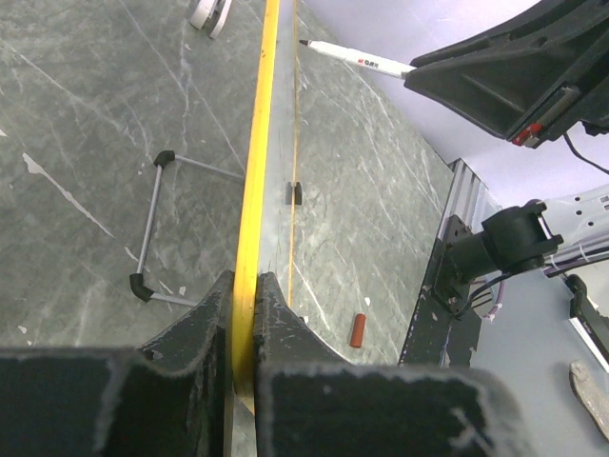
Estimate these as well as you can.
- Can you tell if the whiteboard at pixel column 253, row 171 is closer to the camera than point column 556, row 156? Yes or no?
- yes
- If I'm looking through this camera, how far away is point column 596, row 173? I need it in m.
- Close to 0.804 m.
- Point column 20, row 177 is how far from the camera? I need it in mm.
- Estimated at 308 mm.
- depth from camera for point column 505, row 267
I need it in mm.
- Close to 589 mm.
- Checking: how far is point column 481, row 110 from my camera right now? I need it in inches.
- 11.8 in or so.
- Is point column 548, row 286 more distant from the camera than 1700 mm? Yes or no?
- no
